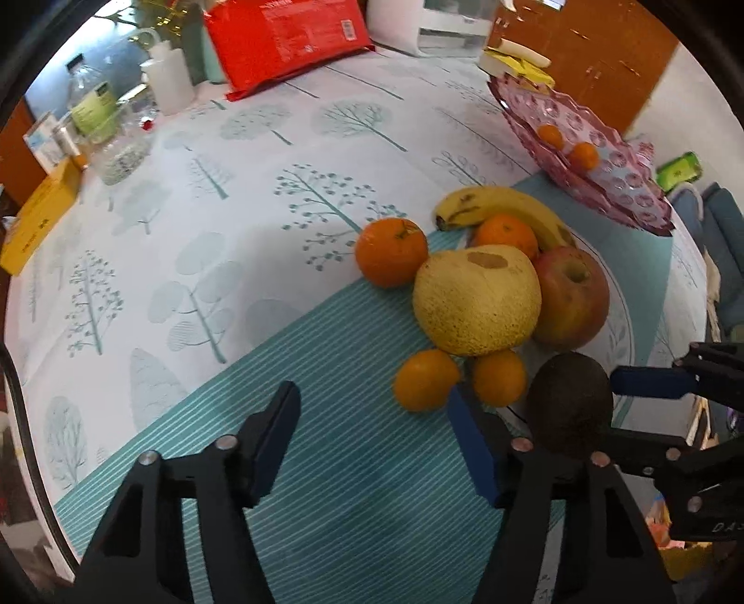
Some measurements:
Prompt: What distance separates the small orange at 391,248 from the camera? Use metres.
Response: 0.16 m

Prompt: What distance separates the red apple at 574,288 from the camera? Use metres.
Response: 0.13 m

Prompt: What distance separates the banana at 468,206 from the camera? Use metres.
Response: 0.19 m

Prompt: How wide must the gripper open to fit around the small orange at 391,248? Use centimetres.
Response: 4 cm

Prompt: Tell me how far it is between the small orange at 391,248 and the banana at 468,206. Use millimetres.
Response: 79 mm

